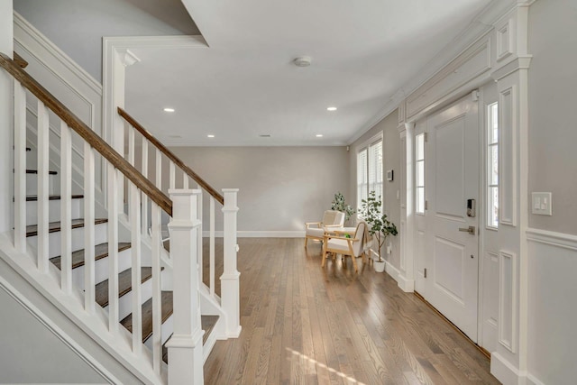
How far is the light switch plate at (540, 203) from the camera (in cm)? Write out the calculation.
Edge pixels: (541, 191), (541, 215)
Physical size ≈ 12.8 cm
Apparent size = 215 − 191 = 24 px
Focal length ≈ 320 px
Depth = focal length × physical size ÷ apparent size = 320 × 12.8 ÷ 24 = 170.7 cm
